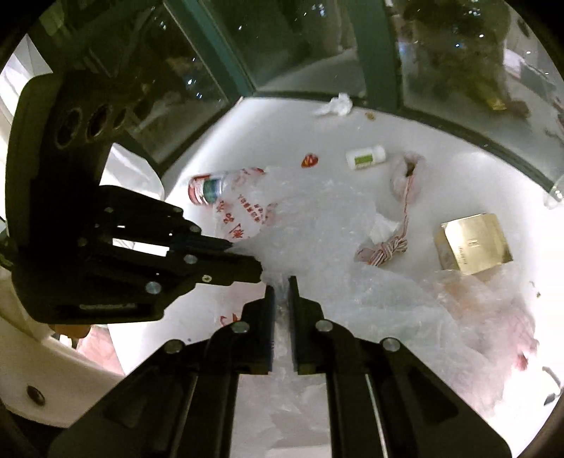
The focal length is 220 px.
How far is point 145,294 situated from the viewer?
0.255 ft

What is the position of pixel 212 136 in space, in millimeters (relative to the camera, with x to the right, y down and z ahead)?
(-220, -319, 634)

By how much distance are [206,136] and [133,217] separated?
26.09 inches

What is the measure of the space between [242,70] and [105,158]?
0.702m

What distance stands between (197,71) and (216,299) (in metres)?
0.697

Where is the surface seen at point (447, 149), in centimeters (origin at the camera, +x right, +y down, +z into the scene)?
(32.1, -16.1, 29.7)

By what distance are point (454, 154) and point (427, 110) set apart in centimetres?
12.1

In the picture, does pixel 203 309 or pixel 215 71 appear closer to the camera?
pixel 203 309

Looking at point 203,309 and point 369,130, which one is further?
point 369,130

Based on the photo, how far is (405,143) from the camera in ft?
1.115

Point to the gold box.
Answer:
(474, 243)

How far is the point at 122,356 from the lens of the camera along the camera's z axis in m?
0.349

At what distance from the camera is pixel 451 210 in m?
0.252

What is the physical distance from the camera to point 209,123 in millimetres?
685

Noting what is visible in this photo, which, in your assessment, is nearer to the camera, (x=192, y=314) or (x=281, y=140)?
(x=192, y=314)

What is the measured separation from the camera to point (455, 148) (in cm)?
28.9

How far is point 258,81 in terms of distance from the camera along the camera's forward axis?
23.69 inches

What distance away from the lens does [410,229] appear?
27.0 cm
